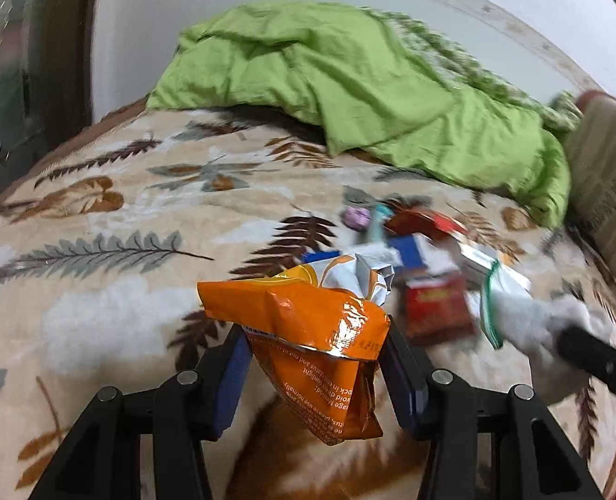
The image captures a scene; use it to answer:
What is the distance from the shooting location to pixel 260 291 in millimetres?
92

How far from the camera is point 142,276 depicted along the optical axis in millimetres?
215

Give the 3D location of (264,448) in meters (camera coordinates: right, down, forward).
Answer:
(-0.026, 0.115, 0.136)

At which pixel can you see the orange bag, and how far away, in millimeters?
[311,327], 84 millimeters

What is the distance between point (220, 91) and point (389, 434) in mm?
601

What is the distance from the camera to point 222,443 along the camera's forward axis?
0.433 ft

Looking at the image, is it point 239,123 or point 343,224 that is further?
point 239,123

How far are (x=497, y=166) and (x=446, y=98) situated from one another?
0.192 m

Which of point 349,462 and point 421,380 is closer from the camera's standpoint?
point 421,380

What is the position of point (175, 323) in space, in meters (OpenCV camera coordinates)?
(-0.097, 0.054, 0.190)

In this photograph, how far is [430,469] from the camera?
4.6 centimetres

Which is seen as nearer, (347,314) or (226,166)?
(347,314)

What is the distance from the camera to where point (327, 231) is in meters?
0.319

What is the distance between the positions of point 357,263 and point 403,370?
0.049 m

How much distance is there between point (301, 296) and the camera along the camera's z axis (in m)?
0.089

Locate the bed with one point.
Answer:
(98,291)

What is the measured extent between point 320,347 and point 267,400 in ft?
0.355

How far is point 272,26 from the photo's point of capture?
1.441 ft

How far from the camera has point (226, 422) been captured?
0.229 feet
